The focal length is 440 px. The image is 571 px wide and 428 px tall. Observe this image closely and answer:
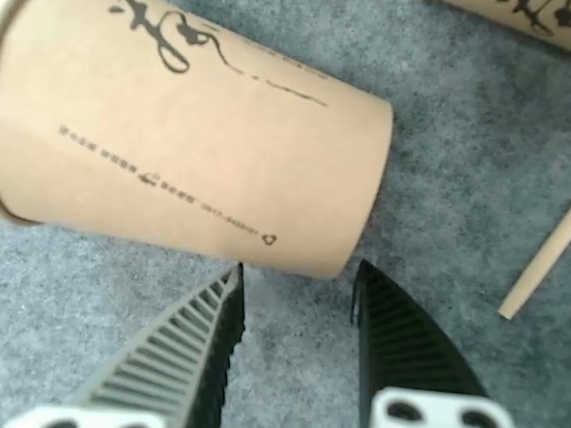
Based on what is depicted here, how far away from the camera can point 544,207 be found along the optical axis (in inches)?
5.78

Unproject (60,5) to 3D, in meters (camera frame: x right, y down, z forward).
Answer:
(-0.047, -0.044, 0.092)

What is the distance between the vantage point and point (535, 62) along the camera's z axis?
147 millimetres

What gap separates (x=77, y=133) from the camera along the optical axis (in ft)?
0.301

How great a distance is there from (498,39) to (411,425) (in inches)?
5.16

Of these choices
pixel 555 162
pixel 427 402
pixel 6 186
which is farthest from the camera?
pixel 555 162

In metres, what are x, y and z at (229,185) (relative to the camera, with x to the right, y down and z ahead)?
(-0.012, -0.006, 0.096)

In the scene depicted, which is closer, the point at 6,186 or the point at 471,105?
the point at 6,186

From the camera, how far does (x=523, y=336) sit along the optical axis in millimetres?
147

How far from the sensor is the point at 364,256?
0.152 meters

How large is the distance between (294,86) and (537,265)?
0.104 m

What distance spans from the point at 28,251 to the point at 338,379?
122mm

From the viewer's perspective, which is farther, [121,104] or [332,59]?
[332,59]

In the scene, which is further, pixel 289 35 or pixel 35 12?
pixel 289 35

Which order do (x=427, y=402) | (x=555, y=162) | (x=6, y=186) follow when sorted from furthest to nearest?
(x=555, y=162) > (x=6, y=186) > (x=427, y=402)

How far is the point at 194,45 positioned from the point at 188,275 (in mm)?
86

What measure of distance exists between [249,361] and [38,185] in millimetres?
92

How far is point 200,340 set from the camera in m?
0.097

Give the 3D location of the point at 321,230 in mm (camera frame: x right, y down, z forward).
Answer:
(8, 4, 101)

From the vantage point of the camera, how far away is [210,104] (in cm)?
9.5

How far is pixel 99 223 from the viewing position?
0.345 feet

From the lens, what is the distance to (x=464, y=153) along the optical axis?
0.489 feet
